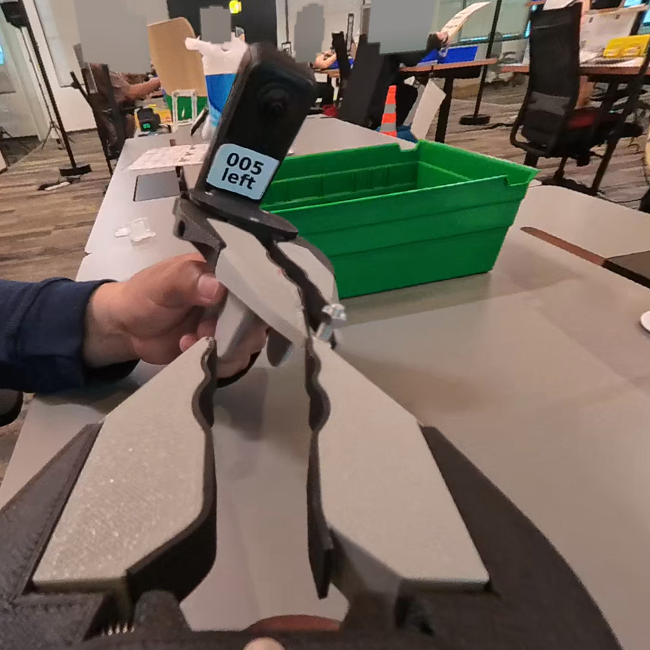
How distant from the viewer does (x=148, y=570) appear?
5.6 centimetres

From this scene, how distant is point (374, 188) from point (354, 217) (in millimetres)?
233

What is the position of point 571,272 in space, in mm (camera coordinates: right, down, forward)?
(254, -50, 498)

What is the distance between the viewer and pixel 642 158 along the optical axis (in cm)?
390.4

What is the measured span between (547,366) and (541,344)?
3.1 cm

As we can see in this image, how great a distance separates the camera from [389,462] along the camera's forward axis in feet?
0.275

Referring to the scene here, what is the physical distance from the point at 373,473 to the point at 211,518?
33mm

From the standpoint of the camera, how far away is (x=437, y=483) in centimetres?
8.0

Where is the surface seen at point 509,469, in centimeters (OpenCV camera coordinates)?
(10.9, 9.0, 26.0)

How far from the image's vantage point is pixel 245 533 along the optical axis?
21.2 centimetres

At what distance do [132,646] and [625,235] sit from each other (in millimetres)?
678

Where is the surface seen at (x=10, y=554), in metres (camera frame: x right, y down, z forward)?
(-0.050, 0.036, 0.054)

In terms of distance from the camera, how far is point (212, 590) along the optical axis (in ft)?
0.602

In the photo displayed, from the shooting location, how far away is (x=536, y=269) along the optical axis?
50.7 cm

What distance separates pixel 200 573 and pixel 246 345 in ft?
0.647

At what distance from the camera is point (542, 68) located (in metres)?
2.726

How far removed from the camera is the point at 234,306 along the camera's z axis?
205mm
